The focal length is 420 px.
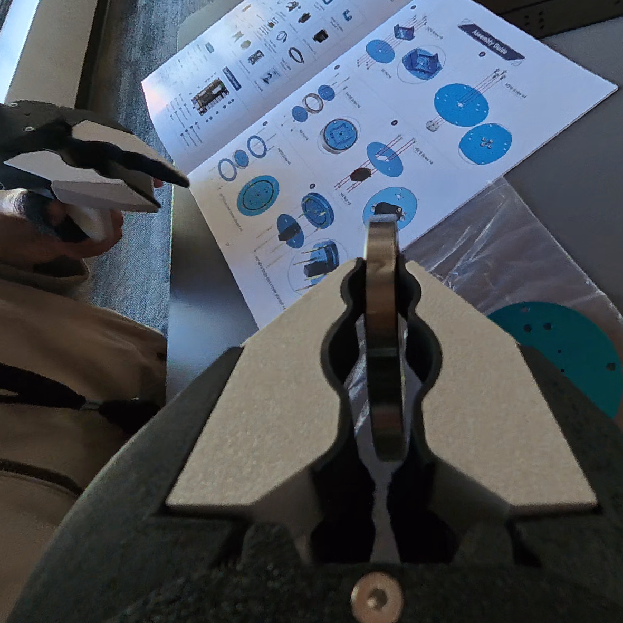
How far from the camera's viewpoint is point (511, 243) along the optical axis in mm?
239

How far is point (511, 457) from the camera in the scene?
6.6cm

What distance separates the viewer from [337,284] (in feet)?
0.39

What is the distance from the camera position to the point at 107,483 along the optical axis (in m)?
0.07

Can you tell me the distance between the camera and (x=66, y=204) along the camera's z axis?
0.34 meters

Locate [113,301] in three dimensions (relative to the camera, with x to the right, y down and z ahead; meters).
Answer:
(-0.681, -0.040, 1.672)

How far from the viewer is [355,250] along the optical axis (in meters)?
0.29

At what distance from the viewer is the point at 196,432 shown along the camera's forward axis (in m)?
0.08

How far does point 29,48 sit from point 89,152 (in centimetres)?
246.4

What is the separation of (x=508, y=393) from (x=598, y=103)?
27.1 cm

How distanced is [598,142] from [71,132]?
376 mm

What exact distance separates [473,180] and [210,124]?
0.855 ft

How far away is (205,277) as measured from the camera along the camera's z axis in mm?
353

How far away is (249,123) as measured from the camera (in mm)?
403

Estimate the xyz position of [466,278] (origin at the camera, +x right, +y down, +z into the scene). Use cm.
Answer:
(9.5, -2.1, 24.5)

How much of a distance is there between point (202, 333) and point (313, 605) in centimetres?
29.1

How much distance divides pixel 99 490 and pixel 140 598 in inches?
0.80

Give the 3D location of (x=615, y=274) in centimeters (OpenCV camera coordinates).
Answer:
(16.4, -2.1, 20.3)
